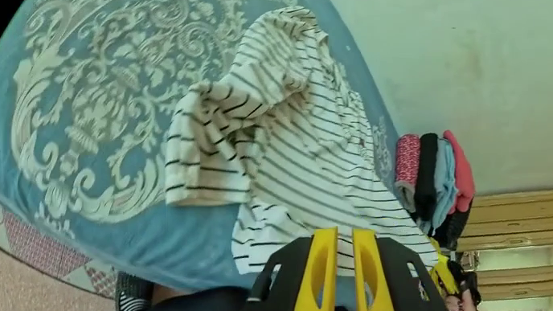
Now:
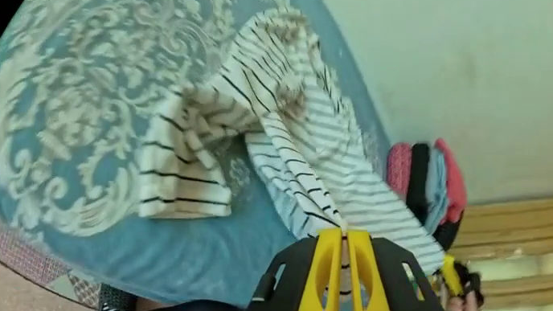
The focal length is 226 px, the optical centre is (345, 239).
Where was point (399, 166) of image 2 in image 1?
[408, 157]
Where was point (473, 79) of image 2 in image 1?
[479, 70]
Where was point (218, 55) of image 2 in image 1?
[232, 54]
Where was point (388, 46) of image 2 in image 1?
[393, 39]
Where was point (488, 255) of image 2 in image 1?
[497, 245]
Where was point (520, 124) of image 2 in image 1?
[527, 114]
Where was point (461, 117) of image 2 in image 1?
[468, 108]
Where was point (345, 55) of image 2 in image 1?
[351, 49]
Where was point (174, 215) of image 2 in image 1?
[197, 202]
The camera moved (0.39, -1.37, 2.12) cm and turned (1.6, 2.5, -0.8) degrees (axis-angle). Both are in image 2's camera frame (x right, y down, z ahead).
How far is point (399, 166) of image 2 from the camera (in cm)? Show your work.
Same point in image 1: (408, 157)
Lens distortion: too large to triangulate
Estimated depth: about 113.0 cm
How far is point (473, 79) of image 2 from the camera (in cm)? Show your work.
Same point in image 1: (479, 70)
Lens distortion: too large to triangulate
Estimated depth: about 86.3 cm
